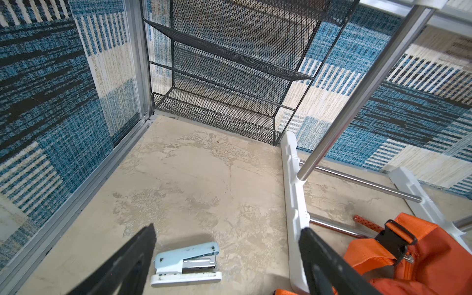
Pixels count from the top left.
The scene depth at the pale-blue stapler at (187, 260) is 25.9 centimeters.
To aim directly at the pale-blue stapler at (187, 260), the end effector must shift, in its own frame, down.
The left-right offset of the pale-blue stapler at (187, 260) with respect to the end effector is 6.3 centimeters left.
